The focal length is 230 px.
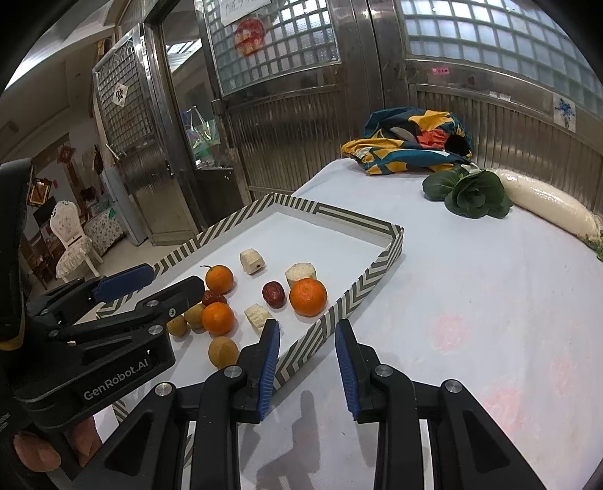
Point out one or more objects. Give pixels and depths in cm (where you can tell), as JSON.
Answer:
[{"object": "tabletop", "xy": [491, 302], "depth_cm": 17.5}, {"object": "radish", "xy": [548, 205]}]

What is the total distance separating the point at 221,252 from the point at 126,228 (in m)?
2.728

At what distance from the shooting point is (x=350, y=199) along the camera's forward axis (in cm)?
39.5

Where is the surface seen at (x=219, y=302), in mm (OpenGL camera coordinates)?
(-83, -57, -221)

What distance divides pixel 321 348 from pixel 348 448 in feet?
0.288

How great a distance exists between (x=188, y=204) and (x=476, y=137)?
195.0cm

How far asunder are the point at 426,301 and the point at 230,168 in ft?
4.740

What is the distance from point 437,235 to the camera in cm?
27.7

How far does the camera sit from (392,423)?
0.048m

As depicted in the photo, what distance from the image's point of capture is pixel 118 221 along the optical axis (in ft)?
8.150

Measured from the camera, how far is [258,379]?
7.1 cm

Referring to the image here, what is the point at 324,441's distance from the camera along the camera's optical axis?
11.5 cm

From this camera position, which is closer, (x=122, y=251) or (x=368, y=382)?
(x=368, y=382)

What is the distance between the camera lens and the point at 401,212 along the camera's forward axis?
336 mm

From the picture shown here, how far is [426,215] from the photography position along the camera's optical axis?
31.9 cm

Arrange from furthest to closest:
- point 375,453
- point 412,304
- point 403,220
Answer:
point 403,220 > point 412,304 > point 375,453

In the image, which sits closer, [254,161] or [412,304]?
[412,304]

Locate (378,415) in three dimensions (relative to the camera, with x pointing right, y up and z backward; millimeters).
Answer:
(26, -56, -60)
